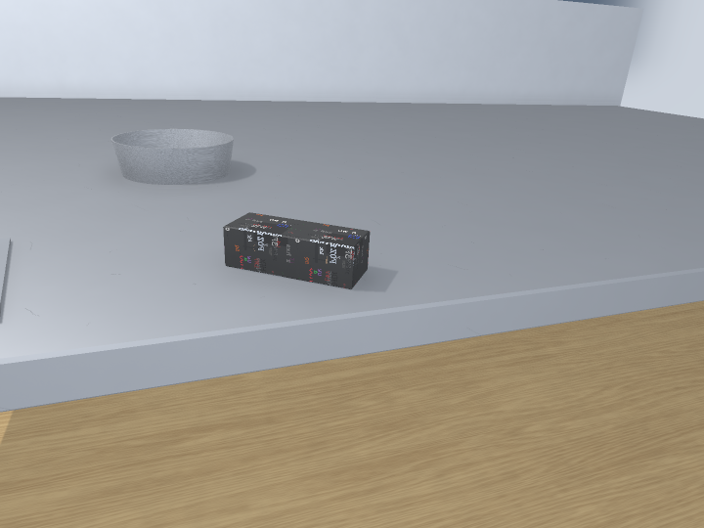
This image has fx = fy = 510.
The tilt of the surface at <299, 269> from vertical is 0 degrees.
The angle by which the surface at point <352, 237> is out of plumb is 90 degrees.
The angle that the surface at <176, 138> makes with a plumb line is 9 degrees.
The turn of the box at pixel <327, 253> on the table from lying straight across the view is 18 degrees.
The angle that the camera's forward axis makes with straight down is 67 degrees.
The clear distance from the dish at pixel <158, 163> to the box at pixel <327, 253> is 0.197 m.
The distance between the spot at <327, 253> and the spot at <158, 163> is 0.288 m.
